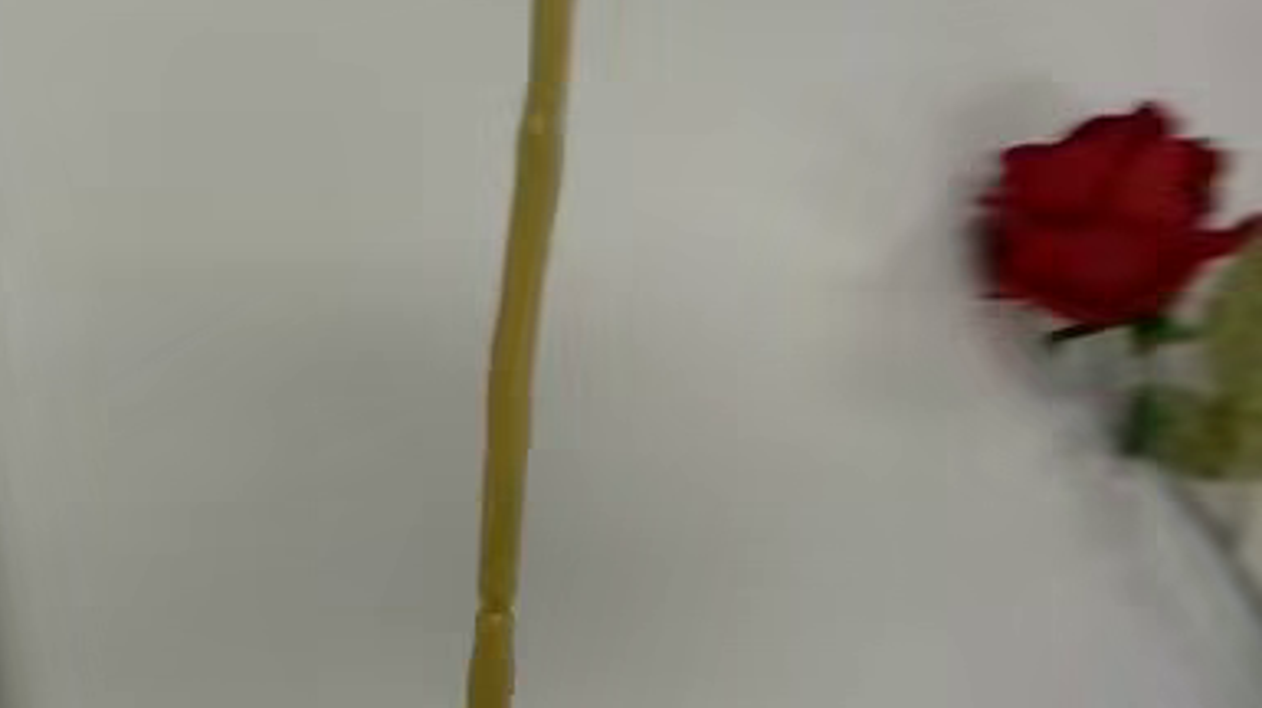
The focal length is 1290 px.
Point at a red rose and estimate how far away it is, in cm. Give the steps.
Position in the image: (1106, 221)
Endpoints: (1079, 128), (1146, 316)
Span in the image = √((1146 - 1079)² + (316 - 128)²) = 200 px
Real span ≈ 6.4 cm
Depth = focal length × real span / span in the image = 1290 × 6.4 / 200 = 41.3 cm
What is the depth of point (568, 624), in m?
0.370
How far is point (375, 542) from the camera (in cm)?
35.9
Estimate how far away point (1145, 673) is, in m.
0.428
